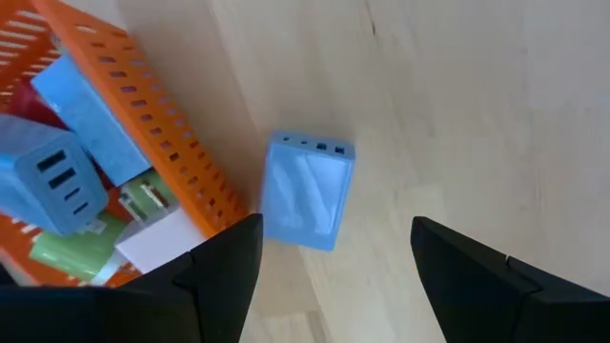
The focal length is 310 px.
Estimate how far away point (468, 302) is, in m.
0.074
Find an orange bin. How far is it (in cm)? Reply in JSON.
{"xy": [88, 41], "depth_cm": 12.2}
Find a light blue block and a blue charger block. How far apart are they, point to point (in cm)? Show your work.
Light blue block: pixel (53, 195), depth: about 13.4 cm
Blue charger block: pixel (310, 161), depth: about 15.2 cm
Gap across the image: about 11.4 cm
Depth gap = 15.2 - 13.4 = 1.8 cm
Total distance = sqrt(gap across the image^2 + depth gap^2) = sqrt(11.4^2 + 1.8^2) = 11.5 cm
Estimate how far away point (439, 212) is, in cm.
18.2
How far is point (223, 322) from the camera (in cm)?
7.2
